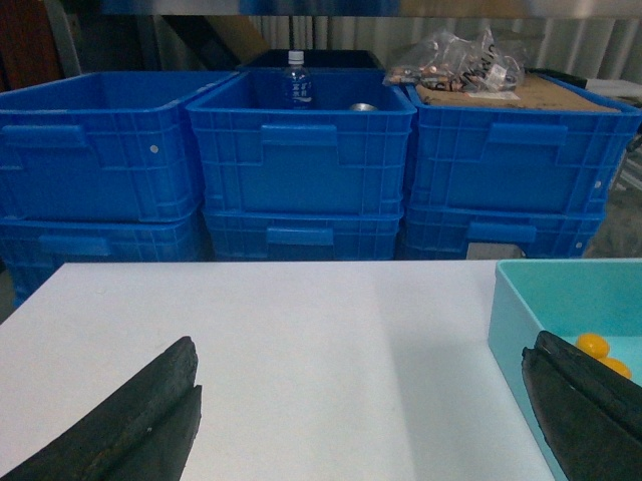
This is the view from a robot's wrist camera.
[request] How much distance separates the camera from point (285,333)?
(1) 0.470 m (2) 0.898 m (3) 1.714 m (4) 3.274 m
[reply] (1) 0.470 m
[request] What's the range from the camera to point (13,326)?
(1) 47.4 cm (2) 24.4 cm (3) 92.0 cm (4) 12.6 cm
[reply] (1) 47.4 cm
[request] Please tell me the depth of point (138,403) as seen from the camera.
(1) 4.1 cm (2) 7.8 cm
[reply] (2) 7.8 cm
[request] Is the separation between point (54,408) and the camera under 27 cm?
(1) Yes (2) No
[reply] (2) No
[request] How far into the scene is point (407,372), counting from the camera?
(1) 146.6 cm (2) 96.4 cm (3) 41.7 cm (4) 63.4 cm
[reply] (3) 41.7 cm
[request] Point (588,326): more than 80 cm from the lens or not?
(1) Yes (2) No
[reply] (2) No
